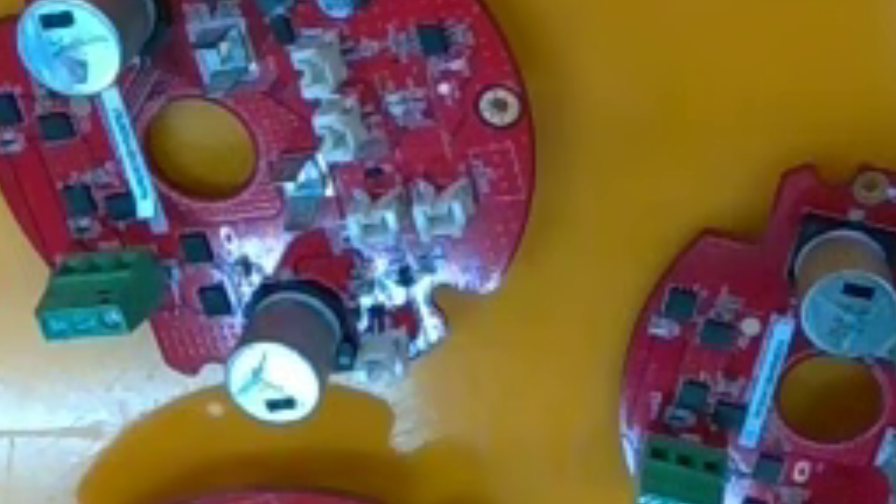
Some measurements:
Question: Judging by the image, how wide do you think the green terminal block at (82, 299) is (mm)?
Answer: ~20 mm

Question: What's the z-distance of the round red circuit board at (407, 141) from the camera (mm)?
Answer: ~218 mm

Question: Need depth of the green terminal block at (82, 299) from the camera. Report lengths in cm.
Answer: ~22.3 cm

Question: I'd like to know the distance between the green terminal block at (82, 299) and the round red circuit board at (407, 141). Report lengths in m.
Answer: ~0.060 m

